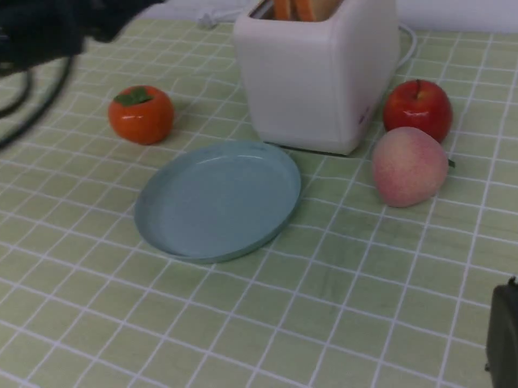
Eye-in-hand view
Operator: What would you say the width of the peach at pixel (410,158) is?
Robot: 77 mm
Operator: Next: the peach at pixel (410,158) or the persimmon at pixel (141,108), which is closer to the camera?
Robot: The peach
